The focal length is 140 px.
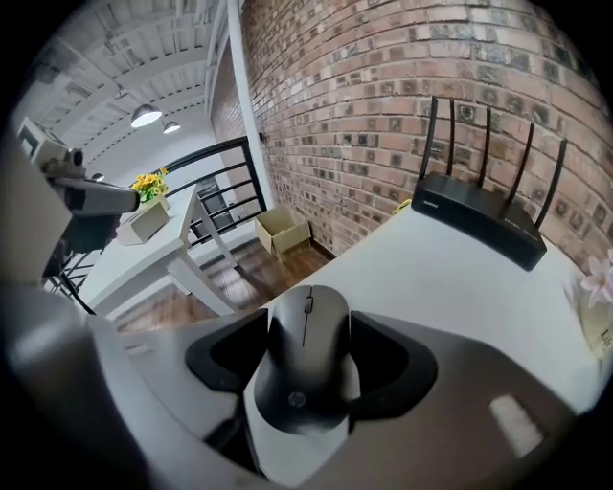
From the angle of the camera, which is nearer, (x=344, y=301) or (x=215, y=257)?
(x=344, y=301)

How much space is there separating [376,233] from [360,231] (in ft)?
1.89

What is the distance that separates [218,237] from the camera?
105.8cm

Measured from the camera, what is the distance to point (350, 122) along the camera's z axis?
1.556 feet

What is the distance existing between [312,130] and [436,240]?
779 mm

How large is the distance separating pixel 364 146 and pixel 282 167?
0.81 m

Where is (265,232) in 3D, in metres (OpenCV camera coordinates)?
(-0.338, -0.064, 1.066)

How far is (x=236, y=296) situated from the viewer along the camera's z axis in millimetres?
1007

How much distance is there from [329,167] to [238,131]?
165.8cm

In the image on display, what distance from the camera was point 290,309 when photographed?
10.0 centimetres

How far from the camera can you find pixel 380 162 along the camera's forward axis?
472 mm

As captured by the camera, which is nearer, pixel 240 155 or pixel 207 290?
pixel 207 290

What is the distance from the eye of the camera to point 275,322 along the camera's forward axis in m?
0.10

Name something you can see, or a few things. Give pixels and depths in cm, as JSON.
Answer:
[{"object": "dark grey mouse", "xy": [306, 359], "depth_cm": 7.3}]

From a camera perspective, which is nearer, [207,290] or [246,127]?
[207,290]

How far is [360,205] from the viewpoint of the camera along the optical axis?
658 mm

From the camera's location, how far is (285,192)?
4.242 ft

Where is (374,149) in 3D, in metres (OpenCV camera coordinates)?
(0.240, -0.339, 0.462)
